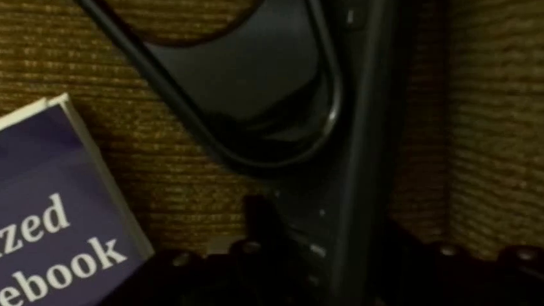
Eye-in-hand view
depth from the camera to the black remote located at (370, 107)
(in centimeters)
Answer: 12.1 centimeters
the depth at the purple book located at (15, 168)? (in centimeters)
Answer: 13.3 centimeters
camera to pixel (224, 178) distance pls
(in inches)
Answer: 6.4 inches
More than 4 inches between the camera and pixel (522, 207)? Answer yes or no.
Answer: yes
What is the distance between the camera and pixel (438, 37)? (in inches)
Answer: 6.6 inches
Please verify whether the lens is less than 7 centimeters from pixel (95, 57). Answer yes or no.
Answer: no
